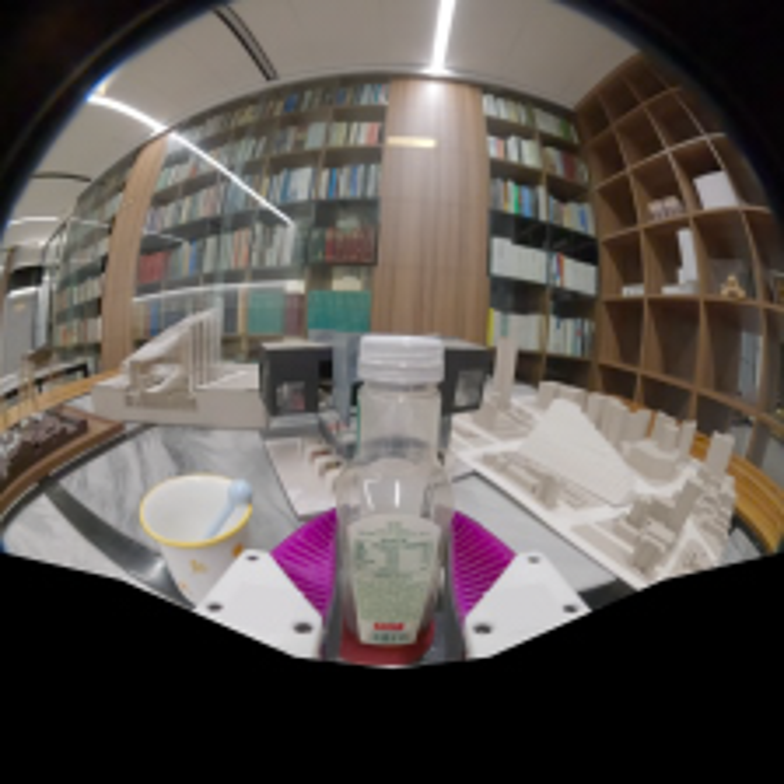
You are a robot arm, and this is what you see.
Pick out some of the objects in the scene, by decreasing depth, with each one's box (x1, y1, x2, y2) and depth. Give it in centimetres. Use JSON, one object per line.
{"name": "wooden bookshelf", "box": [483, 88, 623, 388], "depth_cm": 183.1}
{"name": "wooden bookshelf", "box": [133, 77, 388, 357], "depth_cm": 180.7}
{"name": "white building model", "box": [91, 308, 266, 427], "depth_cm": 56.4}
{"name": "black box", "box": [259, 343, 332, 416], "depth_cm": 42.0}
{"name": "white yellow cup", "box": [140, 476, 252, 606], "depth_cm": 20.5}
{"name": "light blue spoon", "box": [206, 480, 252, 539], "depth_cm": 19.6}

